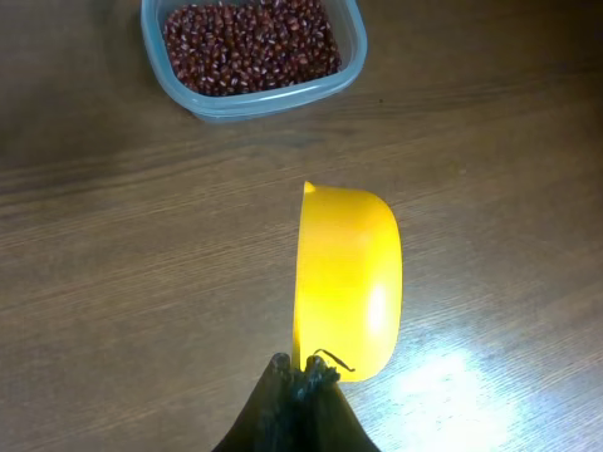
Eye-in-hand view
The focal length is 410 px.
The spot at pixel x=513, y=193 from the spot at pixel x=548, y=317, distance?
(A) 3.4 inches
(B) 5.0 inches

B

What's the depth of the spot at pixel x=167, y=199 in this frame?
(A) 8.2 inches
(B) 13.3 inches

B

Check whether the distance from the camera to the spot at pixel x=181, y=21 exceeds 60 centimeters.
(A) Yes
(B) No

B

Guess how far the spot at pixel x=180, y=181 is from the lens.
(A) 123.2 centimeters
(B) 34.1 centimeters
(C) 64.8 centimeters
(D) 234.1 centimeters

B

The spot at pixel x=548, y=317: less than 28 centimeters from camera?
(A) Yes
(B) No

B

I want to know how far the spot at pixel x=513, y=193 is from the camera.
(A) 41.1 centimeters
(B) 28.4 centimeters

A

